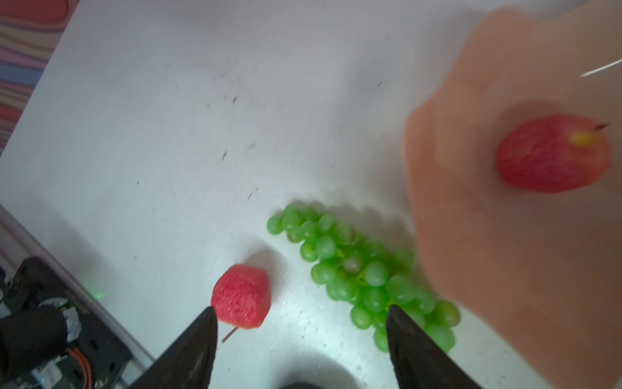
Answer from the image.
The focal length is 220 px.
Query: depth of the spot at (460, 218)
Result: It's 19.5 cm away.
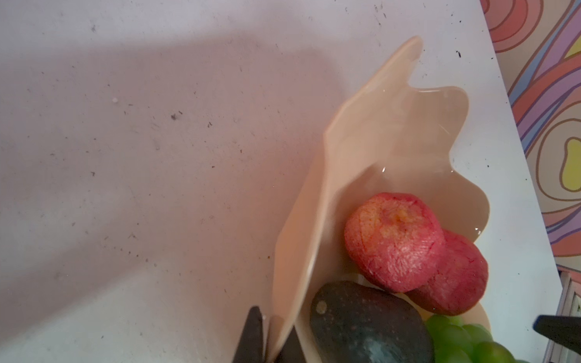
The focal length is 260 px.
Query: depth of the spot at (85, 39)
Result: It's 12.0 cm away.
